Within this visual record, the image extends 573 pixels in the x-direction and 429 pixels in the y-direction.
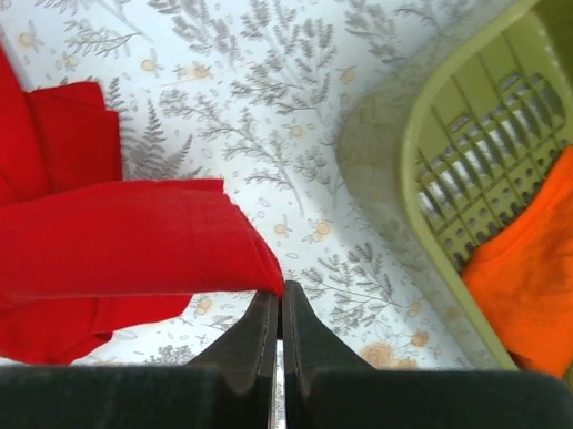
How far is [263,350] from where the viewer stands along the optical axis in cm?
8.6

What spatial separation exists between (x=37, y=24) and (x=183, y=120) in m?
0.13

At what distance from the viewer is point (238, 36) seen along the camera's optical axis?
368 mm

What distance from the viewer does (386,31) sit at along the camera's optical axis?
1.313 feet

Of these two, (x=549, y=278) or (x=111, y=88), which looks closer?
(x=111, y=88)

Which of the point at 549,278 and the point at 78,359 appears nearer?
the point at 78,359

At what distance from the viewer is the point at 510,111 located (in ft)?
1.38

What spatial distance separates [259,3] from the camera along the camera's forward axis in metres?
0.37

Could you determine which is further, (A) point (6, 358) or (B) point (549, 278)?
(B) point (549, 278)

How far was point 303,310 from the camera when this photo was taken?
0.367 ft

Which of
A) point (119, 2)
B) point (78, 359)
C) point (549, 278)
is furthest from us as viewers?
point (549, 278)

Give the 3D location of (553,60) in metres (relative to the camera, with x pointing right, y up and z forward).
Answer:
(0.257, 0.148, 0.422)

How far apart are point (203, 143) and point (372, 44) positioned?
17.6 centimetres

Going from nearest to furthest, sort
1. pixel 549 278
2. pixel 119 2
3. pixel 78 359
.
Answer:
pixel 119 2, pixel 78 359, pixel 549 278

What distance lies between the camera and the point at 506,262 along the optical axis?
1.417ft

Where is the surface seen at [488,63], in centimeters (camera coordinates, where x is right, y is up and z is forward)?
(18.7, 14.0, 40.8)

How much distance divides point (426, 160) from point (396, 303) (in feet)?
0.49

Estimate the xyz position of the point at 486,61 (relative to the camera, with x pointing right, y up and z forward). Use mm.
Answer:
(185, 142, 408)

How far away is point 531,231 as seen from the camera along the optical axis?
0.44 metres

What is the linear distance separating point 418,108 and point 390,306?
0.27m

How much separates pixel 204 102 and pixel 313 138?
10.1cm

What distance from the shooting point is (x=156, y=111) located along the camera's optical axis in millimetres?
362
